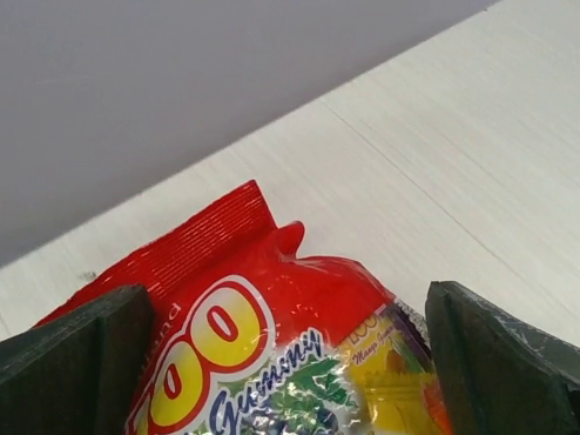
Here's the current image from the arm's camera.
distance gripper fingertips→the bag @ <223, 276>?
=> 2.0 centimeters away.
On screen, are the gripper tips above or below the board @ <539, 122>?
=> The gripper tips appear below the board @ <539, 122> in the image.
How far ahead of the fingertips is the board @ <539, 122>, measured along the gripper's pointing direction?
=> Around 13.6 centimeters to go.
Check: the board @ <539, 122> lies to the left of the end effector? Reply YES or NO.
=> NO
